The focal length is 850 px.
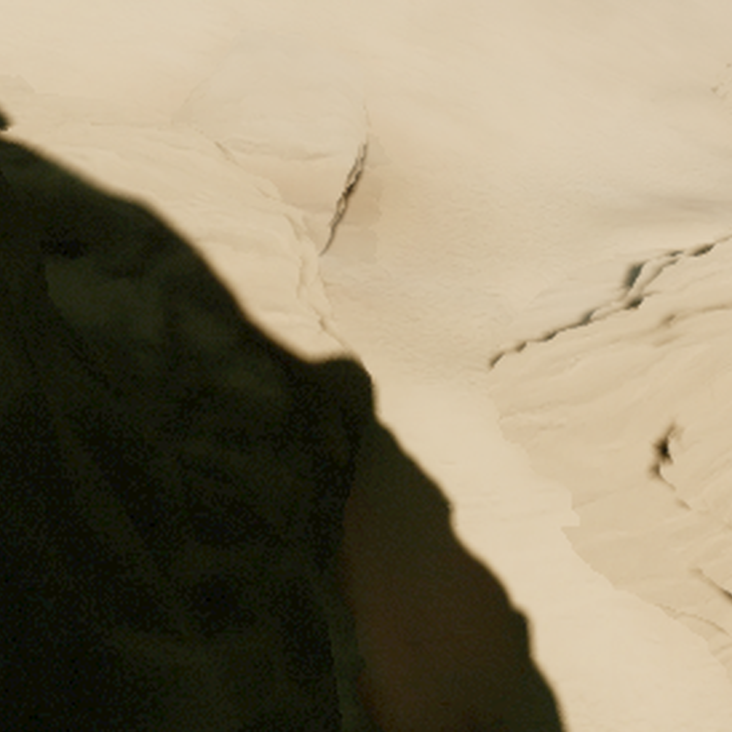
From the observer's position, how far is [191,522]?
763cm

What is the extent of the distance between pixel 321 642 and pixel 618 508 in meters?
23.2

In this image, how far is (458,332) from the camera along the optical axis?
36507 millimetres

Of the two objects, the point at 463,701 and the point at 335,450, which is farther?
the point at 463,701

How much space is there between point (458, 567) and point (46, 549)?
2774 centimetres

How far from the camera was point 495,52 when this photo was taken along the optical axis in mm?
49627

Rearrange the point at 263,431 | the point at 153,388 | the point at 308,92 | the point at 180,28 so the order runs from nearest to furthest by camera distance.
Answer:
the point at 153,388 → the point at 263,431 → the point at 308,92 → the point at 180,28

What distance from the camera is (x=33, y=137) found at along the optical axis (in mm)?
23714

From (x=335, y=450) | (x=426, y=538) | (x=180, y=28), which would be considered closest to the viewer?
(x=335, y=450)

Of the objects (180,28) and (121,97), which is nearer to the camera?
(121,97)

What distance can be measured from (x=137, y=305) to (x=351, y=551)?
472 inches

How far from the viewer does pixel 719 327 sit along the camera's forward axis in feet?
100

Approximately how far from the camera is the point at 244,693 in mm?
5493

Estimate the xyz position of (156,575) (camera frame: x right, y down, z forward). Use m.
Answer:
(-1.32, 1.30, 5.64)

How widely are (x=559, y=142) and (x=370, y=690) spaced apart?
32.8 metres

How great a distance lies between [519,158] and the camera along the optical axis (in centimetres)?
4594

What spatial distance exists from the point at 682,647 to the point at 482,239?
19.7m

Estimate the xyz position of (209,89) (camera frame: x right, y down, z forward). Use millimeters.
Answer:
(-6962, -12452, 37219)

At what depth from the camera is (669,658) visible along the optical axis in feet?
100

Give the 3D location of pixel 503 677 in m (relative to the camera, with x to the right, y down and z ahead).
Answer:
(4.65, 10.25, 29.91)

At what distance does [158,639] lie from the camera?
5.21m

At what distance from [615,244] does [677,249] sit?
3054mm

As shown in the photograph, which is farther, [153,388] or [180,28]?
[180,28]
